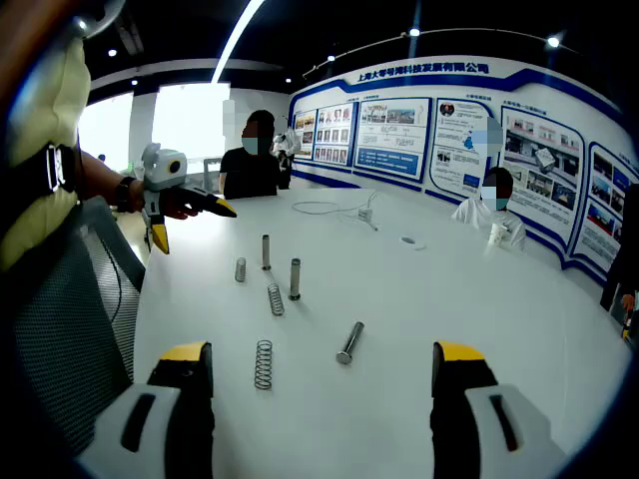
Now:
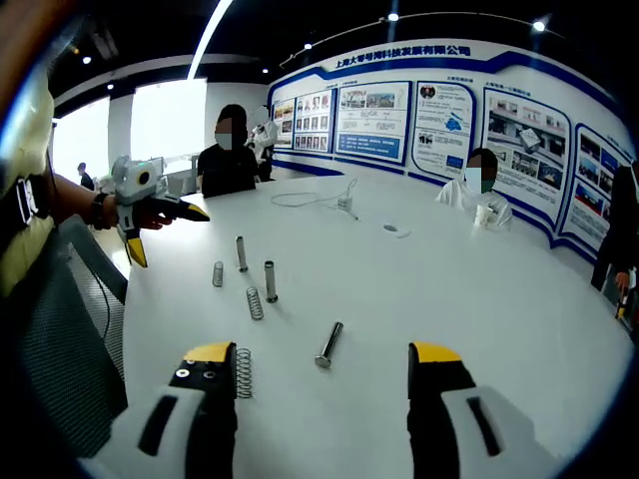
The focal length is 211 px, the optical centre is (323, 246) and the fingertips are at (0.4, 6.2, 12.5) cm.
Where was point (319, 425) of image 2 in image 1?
[338, 419]
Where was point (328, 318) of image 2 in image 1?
[349, 318]
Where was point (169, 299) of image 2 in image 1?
[187, 290]
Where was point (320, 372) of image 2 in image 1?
[341, 368]
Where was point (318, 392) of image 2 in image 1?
[337, 387]
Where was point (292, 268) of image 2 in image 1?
[313, 270]
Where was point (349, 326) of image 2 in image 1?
[367, 326]
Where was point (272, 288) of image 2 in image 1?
[296, 287]
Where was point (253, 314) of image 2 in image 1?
[273, 310]
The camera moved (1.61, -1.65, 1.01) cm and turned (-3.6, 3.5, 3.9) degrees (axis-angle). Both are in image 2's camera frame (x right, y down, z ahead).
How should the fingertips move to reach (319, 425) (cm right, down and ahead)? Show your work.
Same point in image 1: (338, 419)
Lens distortion: too large to triangulate
Estimated depth ≈ 13.1 cm
Right of the camera ≈ -0.3 cm
Down from the camera ≈ 15.3 cm
Offset = (right, down, depth) − fingertips = (-0.3, 15.3, 13.1) − (0.4, 6.2, 12.5) = (-0.7, 9.1, 0.6) cm
Would the fingertips close on that exact spot? no
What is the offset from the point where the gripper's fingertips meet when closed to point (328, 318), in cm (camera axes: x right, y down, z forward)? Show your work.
Same point in image 1: (349, 318)
Lens distortion: small
With the camera's turn undone = (349, 318) rotated by (3.6, -3.5, -3.9) degrees = (340, 302)
Parallax in y = 302 − 318 = -16 px
Pixels from centre = 302 − 246 = 56 px
Depth = (focal length × move down − pixels from centre × move ahead) / parallax = (211 × (-1.65) − 56 × 1.01) / (-16) = (-348.15 − 56.56) / (-16) = -404.71 / (-16) = 25.3 cm
Right of the camera ≈ 0.7 cm
Down from the camera ≈ 9.1 cm
Offset = (right, down, depth) − fingertips = (0.7, 9.1, 25.3) − (0.4, 6.2, 12.5) = (0.3, 2.9, 12.8) cm
Would the fingertips close on that exact spot? no
